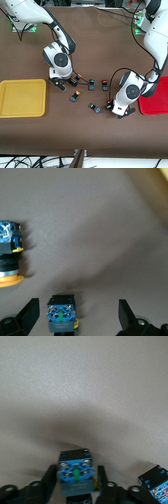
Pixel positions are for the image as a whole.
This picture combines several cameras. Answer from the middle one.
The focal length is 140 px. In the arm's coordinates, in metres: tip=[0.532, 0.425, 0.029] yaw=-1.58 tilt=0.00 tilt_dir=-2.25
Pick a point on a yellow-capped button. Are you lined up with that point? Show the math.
Yellow-capped button: pixel (61, 313)
Spot straight below the gripper: (81, 290)
Error right in the image ≈ -0.026 m
Error up in the image ≈ -0.018 m
Image right, in the arm's axes = (cos(yaw), sin(yaw)) = (cos(-1.58), sin(-1.58)) = (-0.009, -1.000)
Image up, in the arm's axes = (-sin(yaw), cos(yaw)) = (1.000, -0.009)
Move = error right × image right + error up × image up = -0.026 × (-0.009, -1.000) + (-0.018) × (1.000, -0.009) = (-0.018, 0.026) m
Goal = tip + move = (0.532, 0.425) + (-0.018, 0.026) = (0.514, 0.451) m
Length of the move = √((-0.018)² + 0.026²) = 0.032 m
Lined up (within 0.02 m)? 0.032 ≥ 0.02, so no
